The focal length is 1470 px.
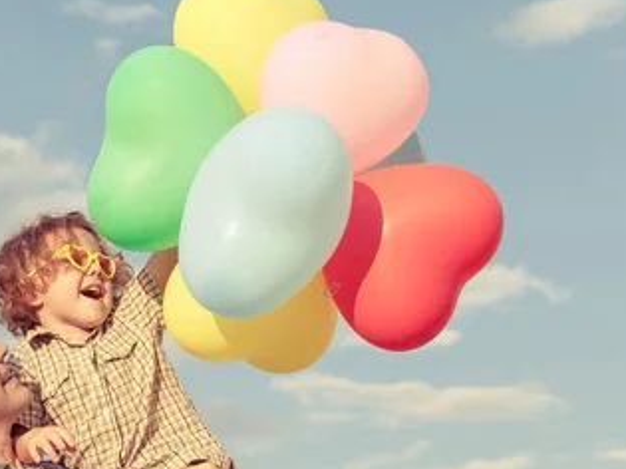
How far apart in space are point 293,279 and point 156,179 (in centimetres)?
60

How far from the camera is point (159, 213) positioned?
457 centimetres

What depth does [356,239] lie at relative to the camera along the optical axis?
461 cm

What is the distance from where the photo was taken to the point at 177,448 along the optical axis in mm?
4699

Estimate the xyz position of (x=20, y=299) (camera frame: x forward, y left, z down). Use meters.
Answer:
(4.90, 0.98, 0.22)

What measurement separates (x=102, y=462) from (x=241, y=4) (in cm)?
156

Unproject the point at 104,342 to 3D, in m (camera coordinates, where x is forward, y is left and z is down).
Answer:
(4.81, 0.68, 0.36)

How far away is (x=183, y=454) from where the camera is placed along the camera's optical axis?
4.68 m

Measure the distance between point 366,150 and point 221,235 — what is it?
2.67 feet

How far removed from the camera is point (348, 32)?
4.67 metres

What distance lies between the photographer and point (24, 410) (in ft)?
15.0

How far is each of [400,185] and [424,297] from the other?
36cm

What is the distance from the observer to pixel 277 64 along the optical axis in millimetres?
4620

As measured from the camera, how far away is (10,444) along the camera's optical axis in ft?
14.4

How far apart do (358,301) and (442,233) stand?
0.34 meters

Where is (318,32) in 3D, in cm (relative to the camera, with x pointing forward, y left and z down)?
(460, -2, -63)

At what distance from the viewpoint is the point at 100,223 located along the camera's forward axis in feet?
15.2

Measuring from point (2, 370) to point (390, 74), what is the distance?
1.53 m
